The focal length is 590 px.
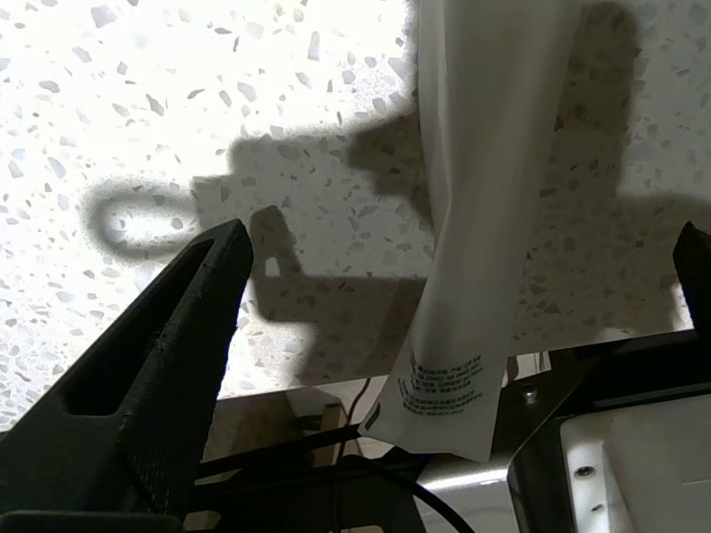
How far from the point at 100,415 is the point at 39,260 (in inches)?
3.87

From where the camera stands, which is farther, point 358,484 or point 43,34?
point 358,484

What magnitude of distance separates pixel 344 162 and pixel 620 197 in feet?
0.223

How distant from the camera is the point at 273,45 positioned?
13.1 centimetres

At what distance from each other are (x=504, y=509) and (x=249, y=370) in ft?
0.665

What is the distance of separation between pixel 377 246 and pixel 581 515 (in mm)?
259

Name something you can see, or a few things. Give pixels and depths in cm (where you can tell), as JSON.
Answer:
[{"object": "speckled worktop", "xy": [22, 107], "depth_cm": 14.4}, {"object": "whitish packet", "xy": [484, 196]}]

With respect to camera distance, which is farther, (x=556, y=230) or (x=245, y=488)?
(x=245, y=488)

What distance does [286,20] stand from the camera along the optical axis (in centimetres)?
12.8

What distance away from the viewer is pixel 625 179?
0.134 metres

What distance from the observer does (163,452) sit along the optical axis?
87mm

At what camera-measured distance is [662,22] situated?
0.116m

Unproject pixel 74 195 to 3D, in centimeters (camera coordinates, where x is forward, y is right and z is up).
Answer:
(15.5, -7.0, 1.8)

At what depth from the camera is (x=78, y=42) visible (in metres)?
0.134

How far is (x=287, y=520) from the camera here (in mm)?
345

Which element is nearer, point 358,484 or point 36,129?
point 36,129

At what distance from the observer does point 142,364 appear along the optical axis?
93mm

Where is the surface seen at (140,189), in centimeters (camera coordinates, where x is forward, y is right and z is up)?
(15.2, -5.3, 1.9)
